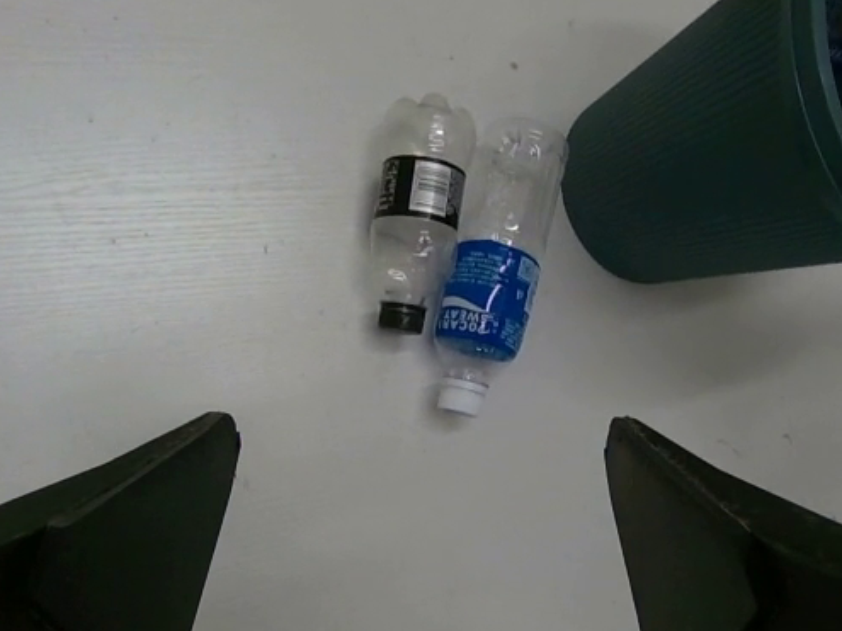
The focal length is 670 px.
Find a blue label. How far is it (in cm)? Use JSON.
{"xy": [490, 289], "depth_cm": 43.5}
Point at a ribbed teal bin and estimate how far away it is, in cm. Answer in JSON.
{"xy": [723, 162], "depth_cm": 37.6}
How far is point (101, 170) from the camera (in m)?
0.394
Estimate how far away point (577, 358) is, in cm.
53.5
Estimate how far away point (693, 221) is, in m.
0.424
